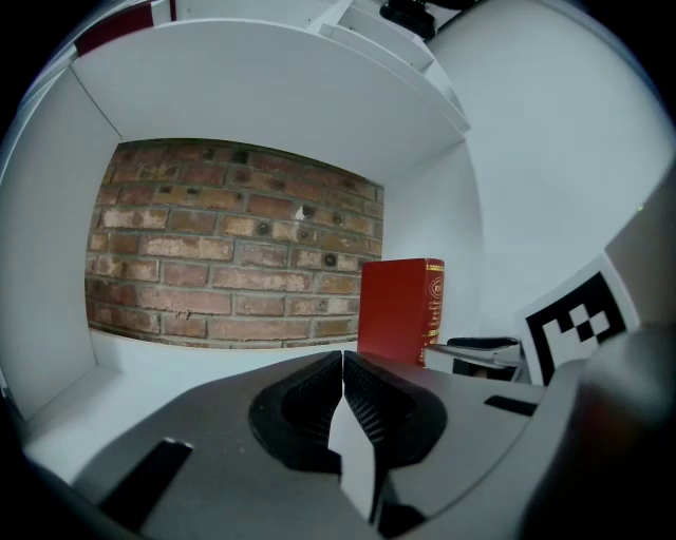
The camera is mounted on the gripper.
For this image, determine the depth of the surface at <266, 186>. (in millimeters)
336mm

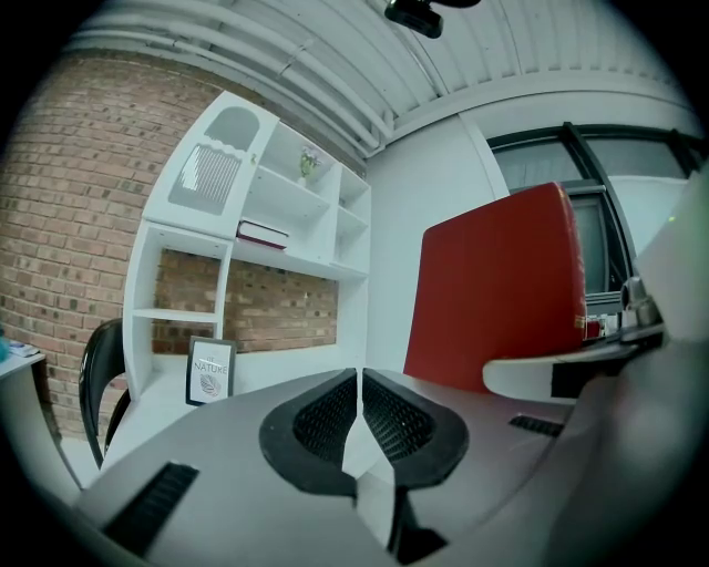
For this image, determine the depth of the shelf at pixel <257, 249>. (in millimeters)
553mm

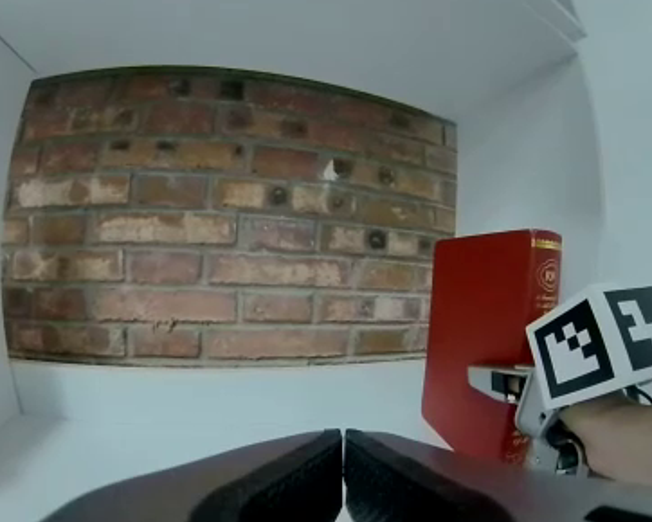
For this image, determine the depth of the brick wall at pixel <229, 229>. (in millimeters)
409mm

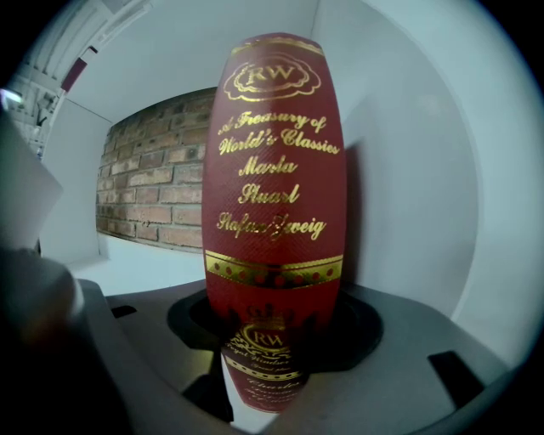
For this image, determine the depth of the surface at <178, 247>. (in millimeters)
320mm

